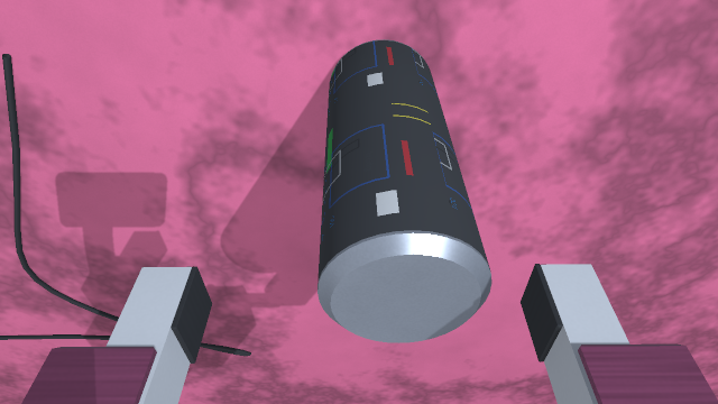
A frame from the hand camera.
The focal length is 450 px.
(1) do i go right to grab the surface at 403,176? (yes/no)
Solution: yes
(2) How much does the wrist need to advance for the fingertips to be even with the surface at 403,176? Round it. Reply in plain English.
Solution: The approach depth from the fingertips to the surface at 403,176 is about 1in.
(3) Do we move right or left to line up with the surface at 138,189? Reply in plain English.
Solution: To line up with the surface at 138,189, the gripper must shift left.
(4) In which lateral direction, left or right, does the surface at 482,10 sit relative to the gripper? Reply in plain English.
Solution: Relative to the gripper, the surface at 482,10 is on the right.
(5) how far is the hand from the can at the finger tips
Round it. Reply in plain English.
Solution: Straight-line range from the fingertips to the can: 1in.
